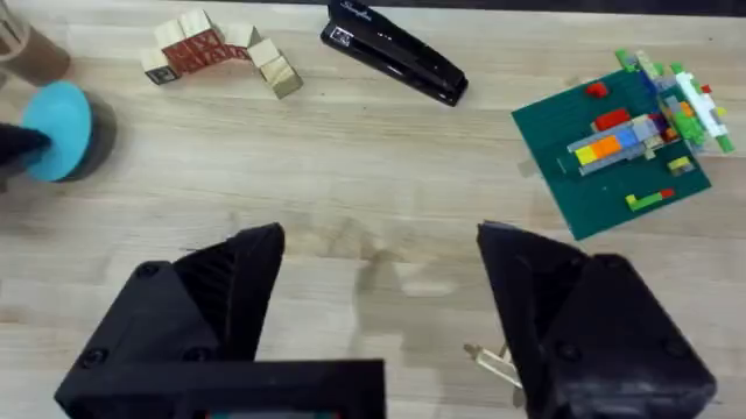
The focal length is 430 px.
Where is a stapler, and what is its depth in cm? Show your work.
Location: (396, 52)
Edges: (383, 72), (404, 30)
Span in pixels = sqrt((404 - 383)**2 + (72 - 30)**2) = 47 px
Actual span ~ 5.6 cm
Depth = focal length * actual span / span in pixels = 430 * 5.6 / 47 = 51.2 cm
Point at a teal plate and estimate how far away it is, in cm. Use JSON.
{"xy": [58, 132], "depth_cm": 48.7}
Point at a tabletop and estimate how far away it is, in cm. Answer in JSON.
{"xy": [349, 175], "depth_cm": 47.9}
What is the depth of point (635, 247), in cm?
44.7
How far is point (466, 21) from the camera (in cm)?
51.9
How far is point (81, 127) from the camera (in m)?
0.476
